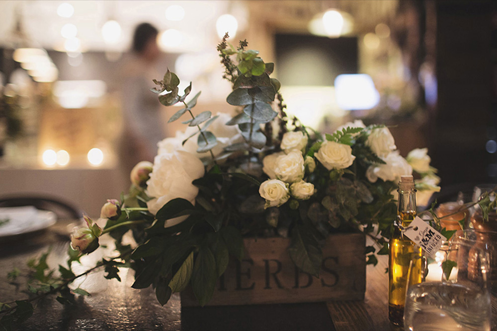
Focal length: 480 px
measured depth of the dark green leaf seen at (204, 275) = 66 cm
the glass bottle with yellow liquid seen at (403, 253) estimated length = 20 cm
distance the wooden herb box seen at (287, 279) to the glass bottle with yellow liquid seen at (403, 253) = 18 cm
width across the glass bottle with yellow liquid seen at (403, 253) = 4 cm
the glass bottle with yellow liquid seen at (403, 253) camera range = 64 cm
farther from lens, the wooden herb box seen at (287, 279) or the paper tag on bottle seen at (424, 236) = the wooden herb box
